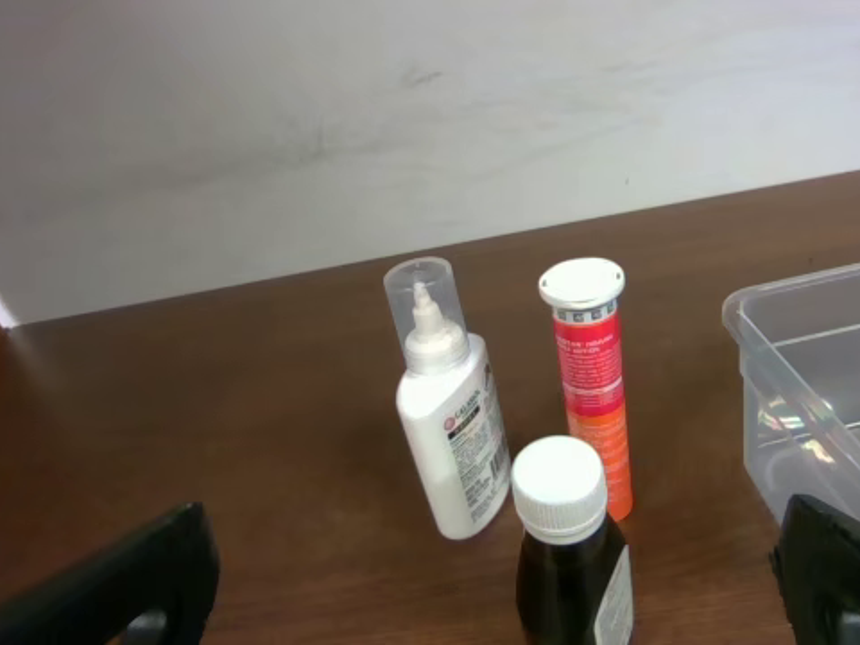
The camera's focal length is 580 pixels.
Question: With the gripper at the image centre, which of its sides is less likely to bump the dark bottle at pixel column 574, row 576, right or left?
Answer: left

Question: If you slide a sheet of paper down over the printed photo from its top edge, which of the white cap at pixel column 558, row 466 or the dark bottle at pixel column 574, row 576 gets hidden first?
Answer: the white cap

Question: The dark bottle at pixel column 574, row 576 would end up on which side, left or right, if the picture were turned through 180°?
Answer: left

